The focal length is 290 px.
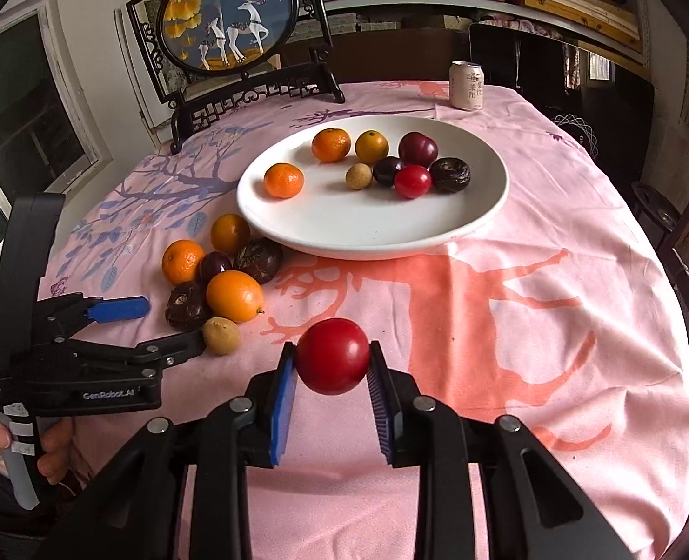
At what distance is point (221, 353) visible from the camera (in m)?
0.171

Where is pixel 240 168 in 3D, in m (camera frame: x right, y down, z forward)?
(-0.139, -0.150, 0.348)

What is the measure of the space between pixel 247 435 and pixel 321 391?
4.1 centimetres

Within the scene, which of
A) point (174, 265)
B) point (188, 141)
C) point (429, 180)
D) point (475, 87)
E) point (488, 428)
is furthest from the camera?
point (188, 141)

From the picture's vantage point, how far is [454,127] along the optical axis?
0.280 m

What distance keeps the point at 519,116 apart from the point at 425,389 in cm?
49.5

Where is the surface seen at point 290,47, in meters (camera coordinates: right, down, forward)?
(-0.233, -1.065, 0.978)

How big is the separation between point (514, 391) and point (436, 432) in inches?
3.92

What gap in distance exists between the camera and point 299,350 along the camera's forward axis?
0.109 metres

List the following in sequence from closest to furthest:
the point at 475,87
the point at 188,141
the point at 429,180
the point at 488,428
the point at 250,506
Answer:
the point at 488,428 < the point at 250,506 < the point at 429,180 < the point at 475,87 < the point at 188,141

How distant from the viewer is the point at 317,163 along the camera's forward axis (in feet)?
1.019

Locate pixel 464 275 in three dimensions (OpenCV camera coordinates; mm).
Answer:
(83, -3, 188)

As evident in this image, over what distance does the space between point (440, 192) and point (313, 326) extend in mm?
193

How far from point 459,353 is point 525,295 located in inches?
2.63

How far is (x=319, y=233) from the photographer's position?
23.0 cm

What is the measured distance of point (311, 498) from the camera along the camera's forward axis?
0.108 meters

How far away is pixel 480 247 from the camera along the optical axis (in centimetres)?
20.2

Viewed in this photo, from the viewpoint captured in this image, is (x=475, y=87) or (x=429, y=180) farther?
(x=475, y=87)

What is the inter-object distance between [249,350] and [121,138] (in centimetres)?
152.1

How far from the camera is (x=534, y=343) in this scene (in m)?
0.146

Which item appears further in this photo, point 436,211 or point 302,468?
point 436,211

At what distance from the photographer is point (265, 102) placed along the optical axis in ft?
1.953

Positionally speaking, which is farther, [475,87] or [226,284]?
[475,87]
